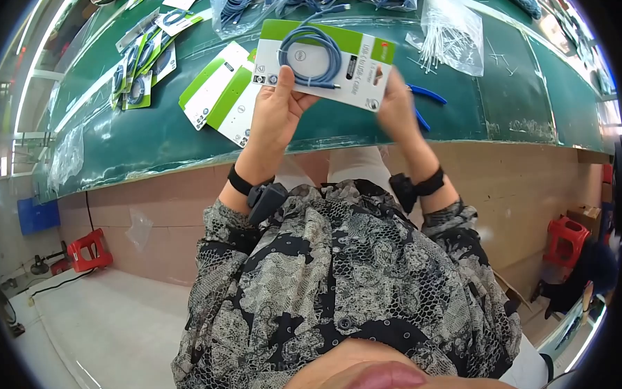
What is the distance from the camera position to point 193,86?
37.4 cm

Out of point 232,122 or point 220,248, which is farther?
point 232,122

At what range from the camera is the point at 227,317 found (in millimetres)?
187

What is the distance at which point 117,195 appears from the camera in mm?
1185

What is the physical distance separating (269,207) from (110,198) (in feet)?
6.02

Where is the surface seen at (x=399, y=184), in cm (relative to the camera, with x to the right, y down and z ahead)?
(15.4, -1.7, 35.0)

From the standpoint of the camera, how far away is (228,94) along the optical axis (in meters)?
0.37

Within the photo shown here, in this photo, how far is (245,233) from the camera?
33.9 cm

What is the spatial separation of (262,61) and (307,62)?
2.48 inches

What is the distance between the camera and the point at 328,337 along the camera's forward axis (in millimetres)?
158

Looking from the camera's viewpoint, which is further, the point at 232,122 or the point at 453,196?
the point at 232,122

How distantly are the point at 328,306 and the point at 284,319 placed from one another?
0.04 meters

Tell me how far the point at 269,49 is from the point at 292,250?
0.27 m

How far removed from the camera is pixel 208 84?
37.2 cm

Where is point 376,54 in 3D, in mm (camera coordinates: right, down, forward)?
(85, -176, 218)

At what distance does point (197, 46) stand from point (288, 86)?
37.0 centimetres

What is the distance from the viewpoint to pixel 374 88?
24.4cm

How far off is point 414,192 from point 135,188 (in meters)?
1.70

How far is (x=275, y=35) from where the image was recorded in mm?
227

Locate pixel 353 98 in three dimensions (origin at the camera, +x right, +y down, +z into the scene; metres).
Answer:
(0.056, -0.124, 0.254)

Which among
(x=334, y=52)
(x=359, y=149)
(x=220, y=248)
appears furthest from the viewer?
(x=359, y=149)

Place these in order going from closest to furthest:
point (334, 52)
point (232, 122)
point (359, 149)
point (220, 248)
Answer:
point (334, 52), point (220, 248), point (232, 122), point (359, 149)
